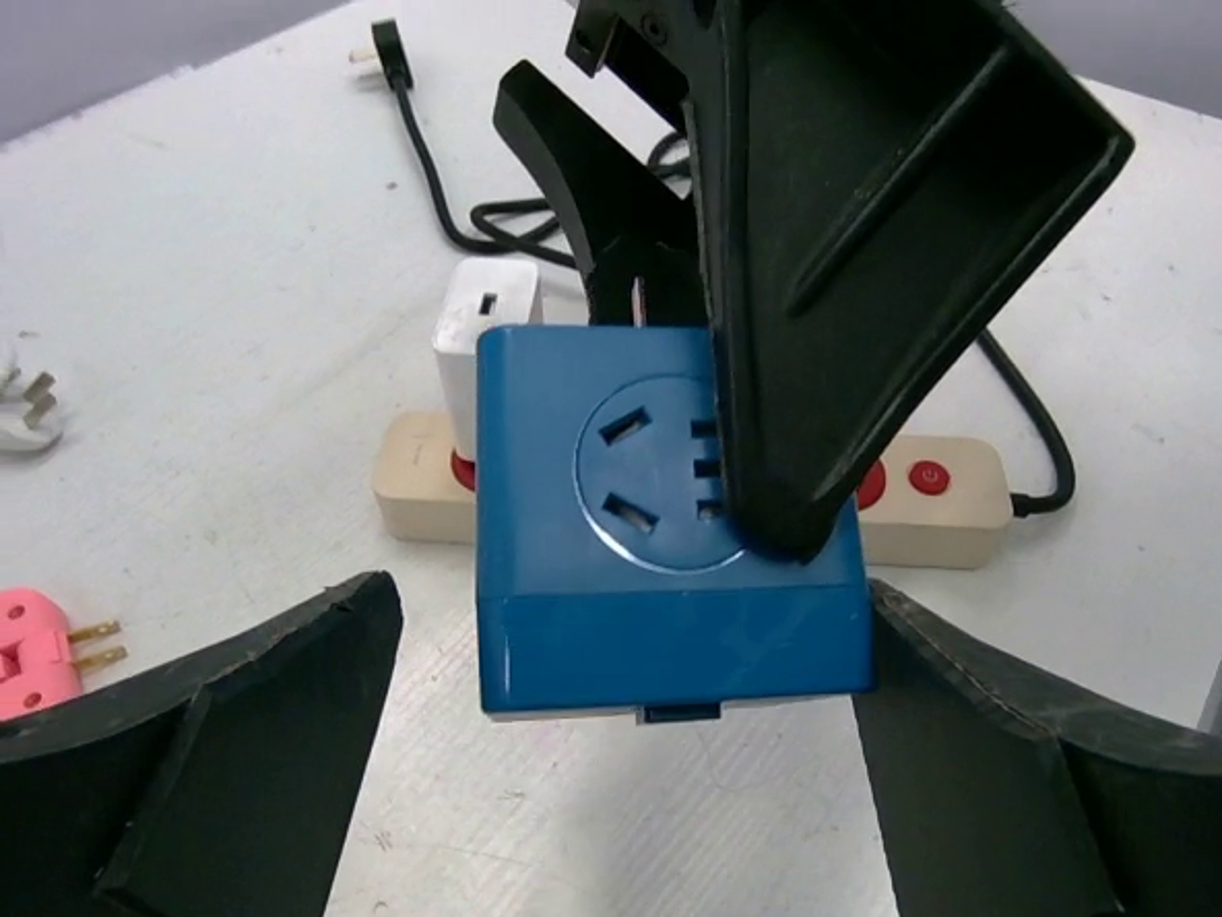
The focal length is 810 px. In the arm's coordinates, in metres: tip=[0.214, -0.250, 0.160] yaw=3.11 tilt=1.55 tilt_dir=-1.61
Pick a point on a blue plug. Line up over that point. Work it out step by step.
Blue plug: at (661, 538)
Going straight down, the gripper lands at: (622, 834)
Error right in the picture ≈ 0.007 m
Error up in the picture ≈ -0.007 m (as if seen from straight overhead; perspective puts the point's pixel above the landing spot)
Picture right, in the arm's axes = (cos(yaw), sin(yaw)) = (cos(3.11), sin(3.11)) = (-1.000, 0.032)
Picture up, in the arm's axes = (-sin(yaw), cos(yaw)) = (-0.032, -1.000)
Move = error right × picture right + error up × picture up = 0.007 × (-1.000, 0.032) + (-0.007) × (-0.032, -1.000) = (-0.007, 0.007) m
Target = tip + move = (0.214, -0.250) + (-0.007, 0.007) = (0.207, -0.243) m
Distance to move = √((-0.007)² + 0.007²) = 0.010 m
Lined up already (within 0.02 m)? 0.010 < 0.02, so yes
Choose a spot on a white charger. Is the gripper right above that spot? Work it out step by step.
White charger: at (461, 356)
Going straight down, the gripper lands at: (622, 834)
Error right in the picture ≈ -0.056 m
Error up in the picture ≈ 0.127 m
Picture right, in the arm's axes = (cos(yaw), sin(yaw)) = (cos(3.11), sin(3.11)) = (-1.000, 0.032)
Picture up, in the arm's axes = (-sin(yaw), cos(yaw)) = (-0.032, -1.000)
Move = error right × picture right + error up × picture up = -0.056 × (-1.000, 0.032) + 0.127 × (-0.032, -1.000) = (0.052, -0.129) m
Target = tip + move = (0.214, -0.250) + (0.052, -0.129) = (0.266, -0.379) m
Distance to move = √(0.052² + (-0.129)²) = 0.139 m
Lined up (within 0.02 m)? 0.139 ≥ 0.02, so no
